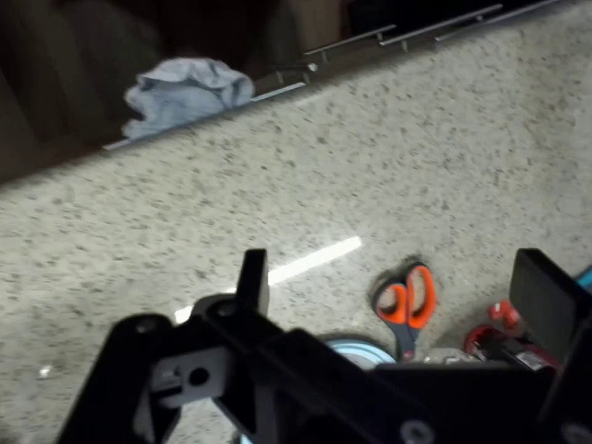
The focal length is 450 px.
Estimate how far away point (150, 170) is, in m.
0.356
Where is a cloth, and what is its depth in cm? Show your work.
Location: (192, 88)
Endpoints: (130, 106), (241, 72)
Span in the image = √((241 - 130)² + (106 - 72)²) = 116 px
Real span ≈ 11.4 cm
Depth = focal length × real span / span in the image = 450 × 11.4 / 116 = 44.2 cm
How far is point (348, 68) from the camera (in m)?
0.402
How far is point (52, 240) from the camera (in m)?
0.344
